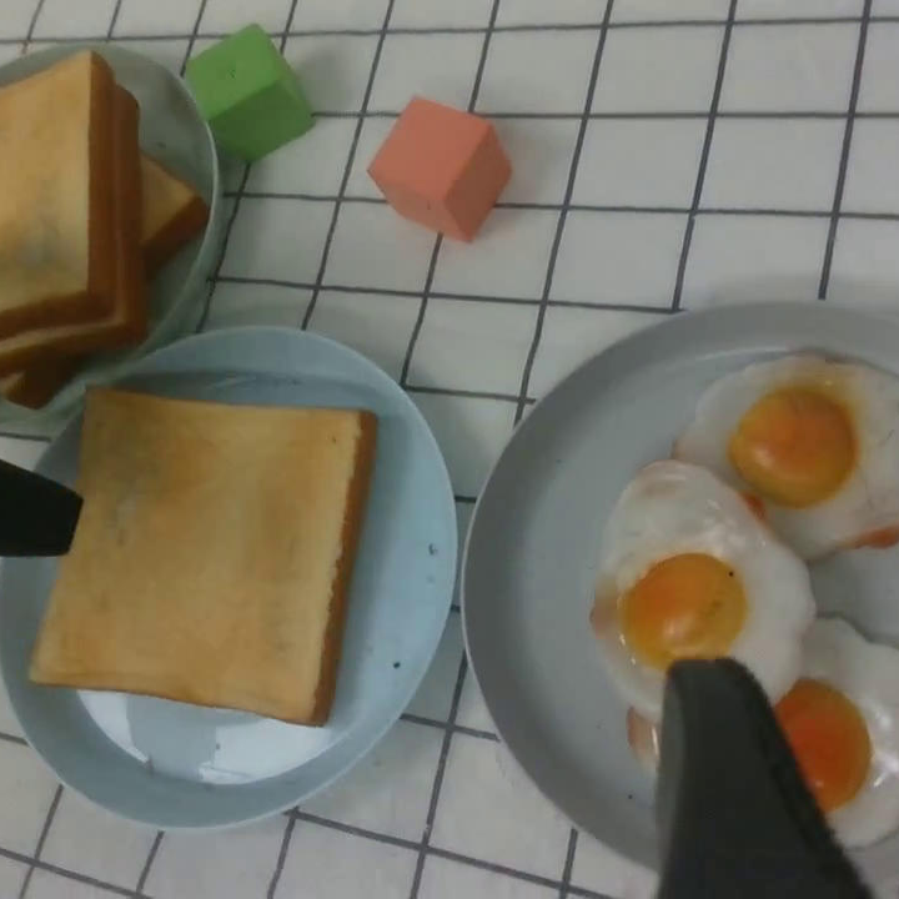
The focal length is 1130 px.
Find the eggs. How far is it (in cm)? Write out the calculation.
Position in the image: (684, 601)
Opposite edges: (593, 602), (803, 564)
Size in pixels = sqrt((803 - 593)**2 + (602 - 564)**2) = 213 px
Physical size ~ 6.8 cm
Distance = focal length * physical size / size in pixels = 1130 * 6.8 / 213 = 36.1 cm
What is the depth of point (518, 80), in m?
0.462
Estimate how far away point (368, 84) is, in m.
0.489
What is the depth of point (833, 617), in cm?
35.2
